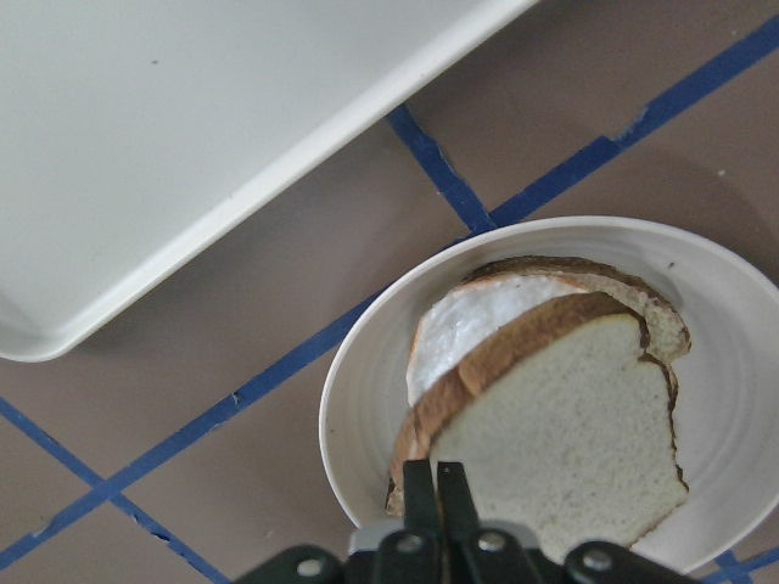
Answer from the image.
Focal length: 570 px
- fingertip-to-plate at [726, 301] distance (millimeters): 137
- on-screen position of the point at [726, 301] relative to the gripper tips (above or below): above
